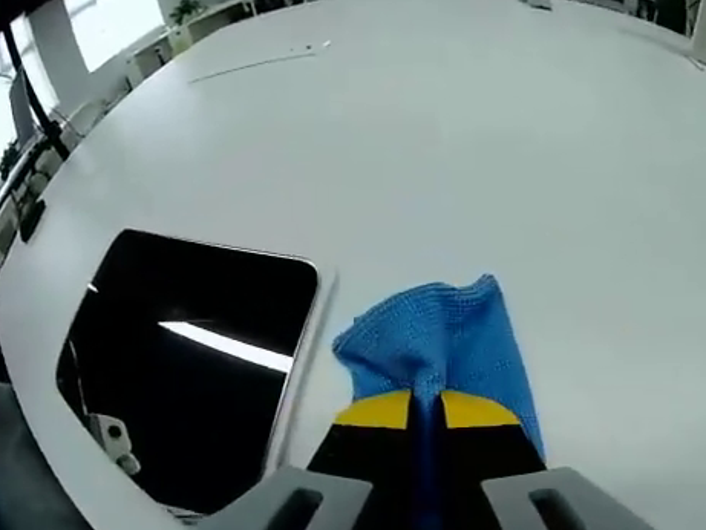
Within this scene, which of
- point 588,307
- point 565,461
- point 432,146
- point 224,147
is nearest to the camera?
point 565,461

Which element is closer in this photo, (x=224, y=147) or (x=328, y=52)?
(x=224, y=147)

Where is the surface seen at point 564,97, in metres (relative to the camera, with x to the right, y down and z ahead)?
(0.192, -0.159, 0.224)

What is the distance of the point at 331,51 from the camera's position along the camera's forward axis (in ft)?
1.223

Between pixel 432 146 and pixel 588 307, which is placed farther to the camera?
pixel 432 146

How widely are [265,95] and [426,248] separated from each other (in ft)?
0.920

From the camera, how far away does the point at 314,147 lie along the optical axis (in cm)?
23.7

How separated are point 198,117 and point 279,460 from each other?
0.382 metres

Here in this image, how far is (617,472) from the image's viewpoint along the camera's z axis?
81mm

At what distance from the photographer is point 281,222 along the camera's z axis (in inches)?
7.76

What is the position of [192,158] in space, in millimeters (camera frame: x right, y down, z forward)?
(-163, -101, 280)

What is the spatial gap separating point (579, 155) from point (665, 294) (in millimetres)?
119

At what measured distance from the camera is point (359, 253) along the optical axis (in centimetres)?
17.2

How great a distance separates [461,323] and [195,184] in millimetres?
241

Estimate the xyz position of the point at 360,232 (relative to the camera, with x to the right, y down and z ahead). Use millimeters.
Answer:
(4, -18, 180)

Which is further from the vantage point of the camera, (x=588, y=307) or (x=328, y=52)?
(x=328, y=52)

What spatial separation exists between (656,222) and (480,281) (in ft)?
0.466

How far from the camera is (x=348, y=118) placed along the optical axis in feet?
0.827

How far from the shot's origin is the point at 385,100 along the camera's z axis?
0.851 feet

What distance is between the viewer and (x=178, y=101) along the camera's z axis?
0.410 meters

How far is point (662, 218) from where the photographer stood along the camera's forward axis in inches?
5.38

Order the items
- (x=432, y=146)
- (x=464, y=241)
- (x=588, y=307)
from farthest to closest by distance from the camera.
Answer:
(x=432, y=146) → (x=464, y=241) → (x=588, y=307)

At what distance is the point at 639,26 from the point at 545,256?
34.57 inches
